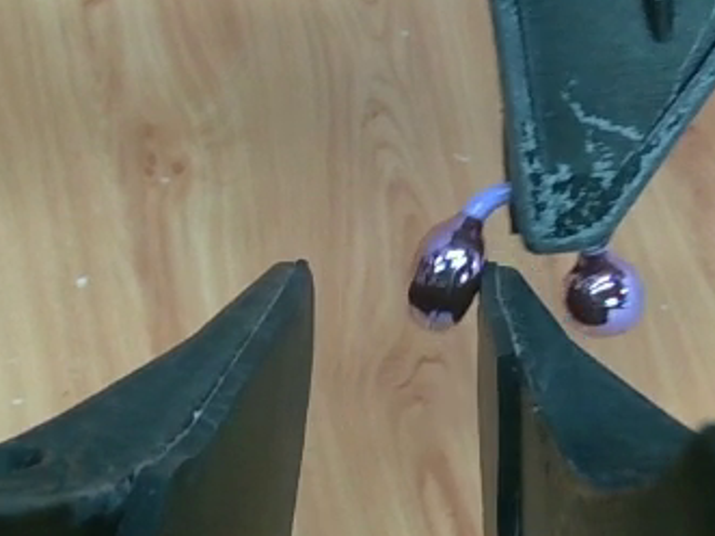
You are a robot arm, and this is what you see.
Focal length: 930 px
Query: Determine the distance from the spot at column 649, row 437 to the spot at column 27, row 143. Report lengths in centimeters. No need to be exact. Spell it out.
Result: thirty-two centimetres
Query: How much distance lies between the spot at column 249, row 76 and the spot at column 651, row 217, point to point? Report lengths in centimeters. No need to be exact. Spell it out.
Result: twenty-one centimetres
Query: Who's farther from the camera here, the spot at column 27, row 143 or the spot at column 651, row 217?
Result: the spot at column 651, row 217
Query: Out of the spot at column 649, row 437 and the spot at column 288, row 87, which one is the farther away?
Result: the spot at column 288, row 87
